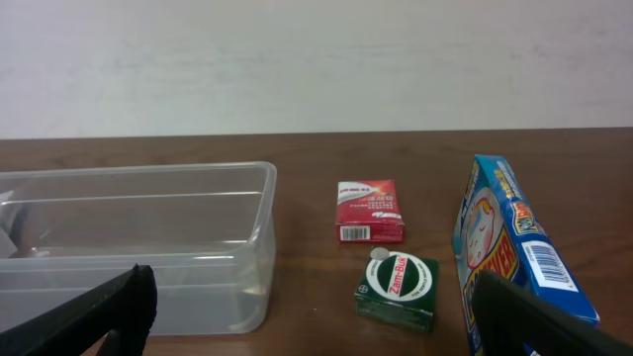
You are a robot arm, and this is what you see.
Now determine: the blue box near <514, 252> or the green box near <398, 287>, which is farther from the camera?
green box

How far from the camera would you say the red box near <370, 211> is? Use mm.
342

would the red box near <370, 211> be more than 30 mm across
Yes.

